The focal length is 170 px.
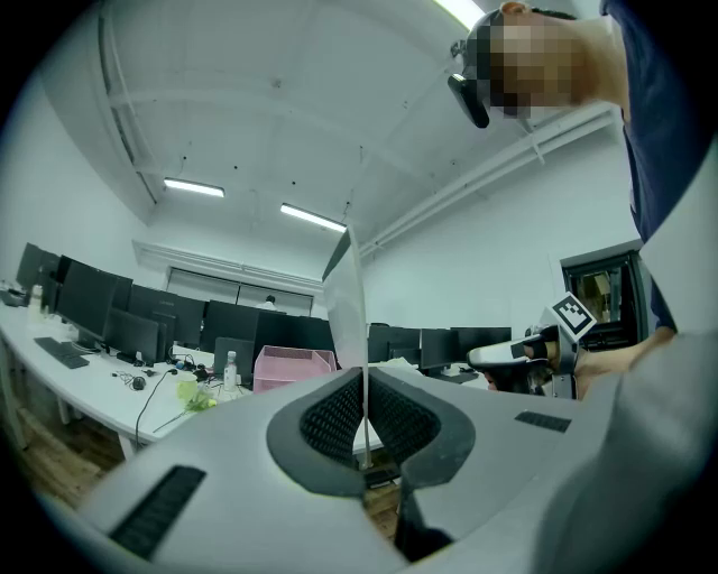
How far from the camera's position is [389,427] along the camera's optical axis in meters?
0.078

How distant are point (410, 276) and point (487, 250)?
133.9 centimetres

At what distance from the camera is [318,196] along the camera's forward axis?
9.404ft

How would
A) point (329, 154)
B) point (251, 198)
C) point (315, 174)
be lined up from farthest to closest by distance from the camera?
1. point (251, 198)
2. point (315, 174)
3. point (329, 154)

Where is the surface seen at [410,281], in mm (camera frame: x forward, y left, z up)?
(2890, -874, 90)

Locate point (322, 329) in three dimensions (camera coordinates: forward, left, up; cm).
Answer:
(89.6, 20.5, -23.0)

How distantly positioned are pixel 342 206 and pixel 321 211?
46.2 cm

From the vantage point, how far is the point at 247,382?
0.766 m

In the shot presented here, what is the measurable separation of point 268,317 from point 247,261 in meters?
3.078

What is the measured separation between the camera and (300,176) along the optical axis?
2421 mm

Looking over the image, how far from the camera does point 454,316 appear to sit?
2.090 metres

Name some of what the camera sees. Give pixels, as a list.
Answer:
- notebook (350,293)

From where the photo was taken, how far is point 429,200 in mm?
2213

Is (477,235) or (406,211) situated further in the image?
(406,211)

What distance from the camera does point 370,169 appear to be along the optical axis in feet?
7.431

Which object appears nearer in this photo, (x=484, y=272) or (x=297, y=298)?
(x=484, y=272)

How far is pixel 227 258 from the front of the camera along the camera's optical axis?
2895 mm

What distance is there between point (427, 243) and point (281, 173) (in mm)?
2719
